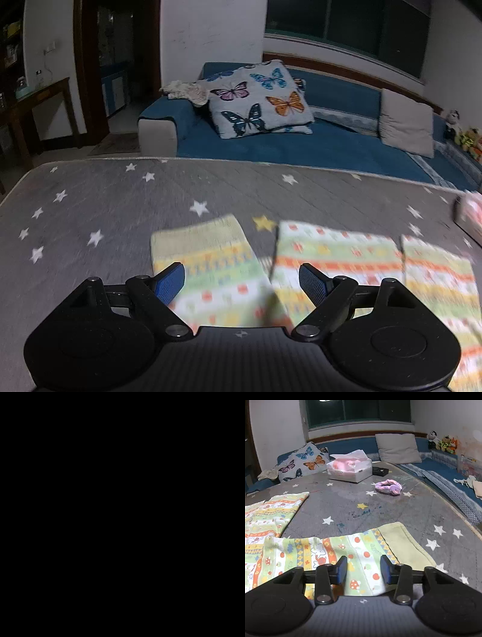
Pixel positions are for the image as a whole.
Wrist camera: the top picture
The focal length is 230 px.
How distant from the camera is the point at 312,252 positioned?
0.771 feet

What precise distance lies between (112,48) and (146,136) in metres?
3.056

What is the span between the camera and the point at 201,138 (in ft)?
3.670

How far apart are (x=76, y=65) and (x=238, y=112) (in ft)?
5.430

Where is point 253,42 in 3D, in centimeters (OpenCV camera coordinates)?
(7.4, -125.0, 130.0)

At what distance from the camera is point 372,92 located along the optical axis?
1.350m

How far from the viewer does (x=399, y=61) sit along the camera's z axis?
171.2cm

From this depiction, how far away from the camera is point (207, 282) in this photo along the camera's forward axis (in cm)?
20.1

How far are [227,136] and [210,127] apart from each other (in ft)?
0.512

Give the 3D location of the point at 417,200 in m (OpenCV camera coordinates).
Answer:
(0.342, -0.023, 0.341)

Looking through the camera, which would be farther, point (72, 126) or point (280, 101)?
point (72, 126)

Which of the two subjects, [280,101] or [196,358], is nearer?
[196,358]

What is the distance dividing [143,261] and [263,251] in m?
0.129

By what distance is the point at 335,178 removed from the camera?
1.175ft

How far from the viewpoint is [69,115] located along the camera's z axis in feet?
5.093

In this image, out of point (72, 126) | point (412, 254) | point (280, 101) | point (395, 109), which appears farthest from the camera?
point (72, 126)

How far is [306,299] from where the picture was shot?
197 millimetres

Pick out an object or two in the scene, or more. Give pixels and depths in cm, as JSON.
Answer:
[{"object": "blue sofa", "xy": [301, 147], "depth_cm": 113.2}, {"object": "grey star-patterned mat", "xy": [105, 196], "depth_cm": 28.6}, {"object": "butterfly cushion", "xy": [259, 100], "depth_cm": 116.6}]
